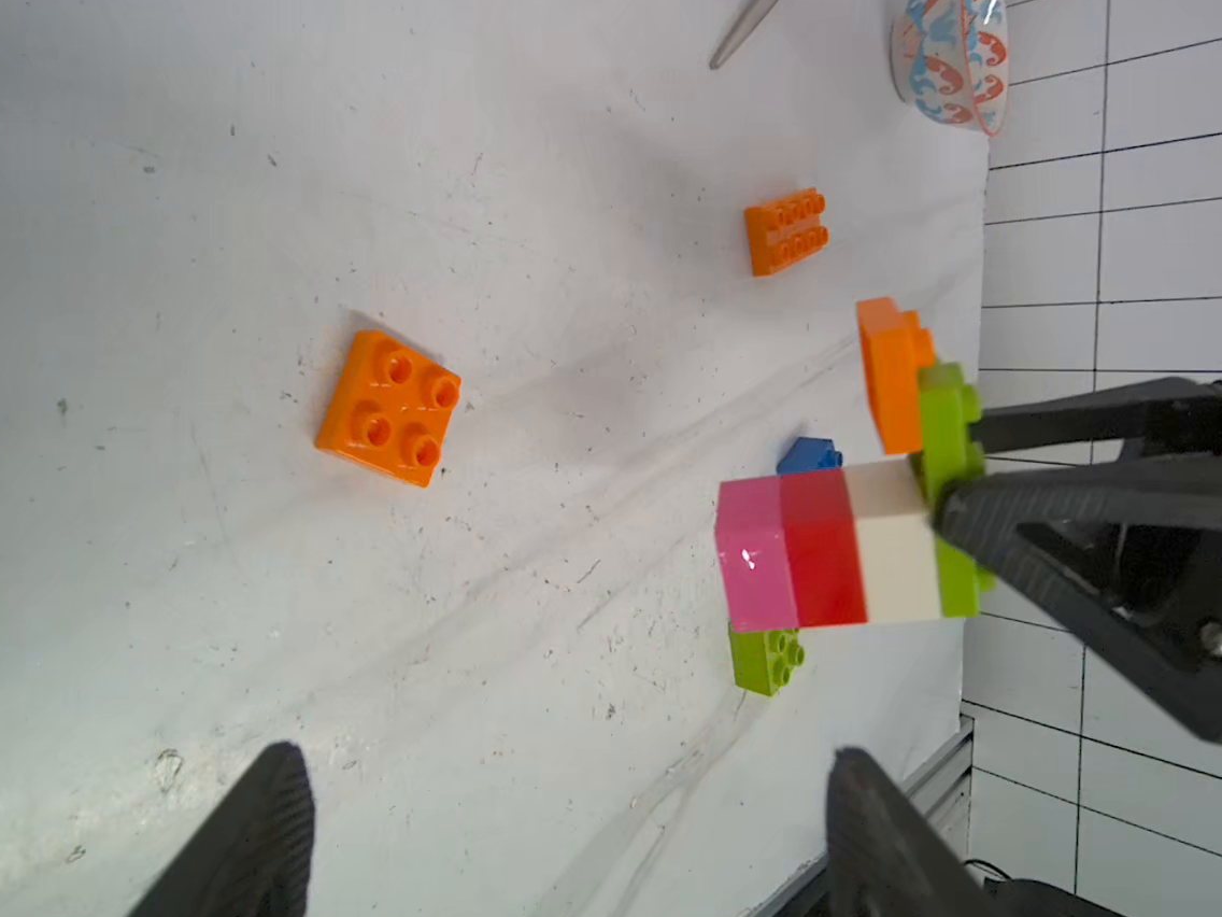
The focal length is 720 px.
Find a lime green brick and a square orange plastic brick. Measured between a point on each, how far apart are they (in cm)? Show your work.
Lime green brick: at (768, 657), depth ≈ 33.7 cm
Square orange plastic brick: at (395, 392), depth ≈ 19.4 cm
Gap across the image ≈ 18.1 cm
Depth gap = 33.7 − 19.4 = 14.3 cm
Straight-line distance = √(gap across the image² + depth gap²) = √(18.1² + 14.3²) = 23.1 cm
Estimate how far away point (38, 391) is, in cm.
14.2
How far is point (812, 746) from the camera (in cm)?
42.4
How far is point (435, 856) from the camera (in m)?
0.218
